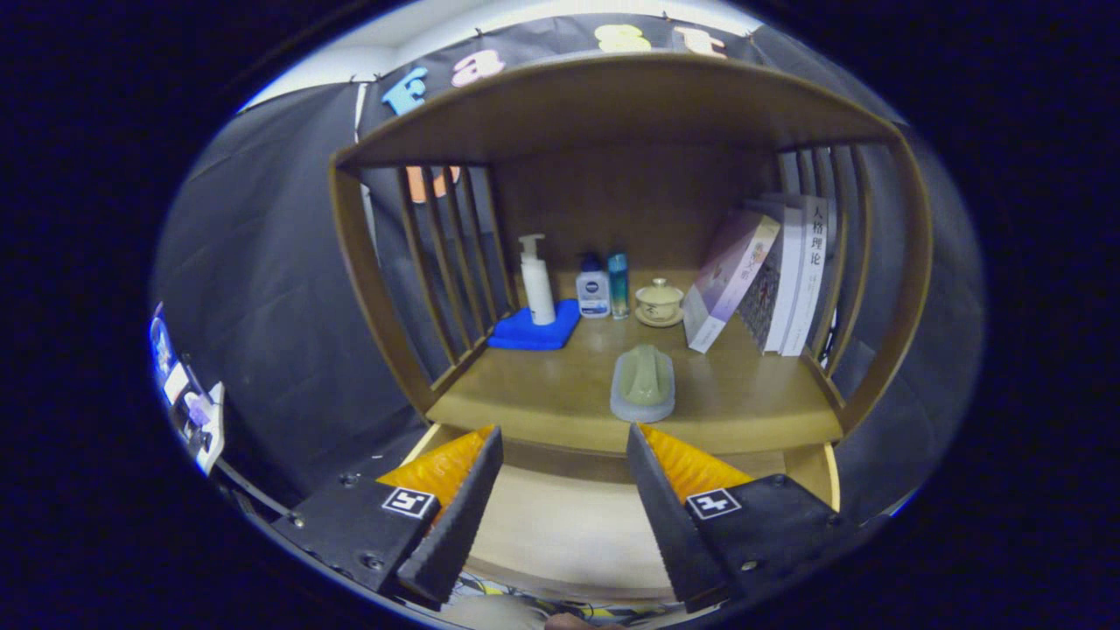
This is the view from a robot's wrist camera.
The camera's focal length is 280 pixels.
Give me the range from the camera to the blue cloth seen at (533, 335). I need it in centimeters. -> about 46 centimeters
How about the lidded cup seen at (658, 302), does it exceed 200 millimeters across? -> no
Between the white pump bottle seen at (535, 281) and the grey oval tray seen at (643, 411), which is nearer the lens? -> the grey oval tray
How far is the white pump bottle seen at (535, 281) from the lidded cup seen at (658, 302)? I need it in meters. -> about 0.21 meters
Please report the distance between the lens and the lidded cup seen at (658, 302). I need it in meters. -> about 0.44 meters
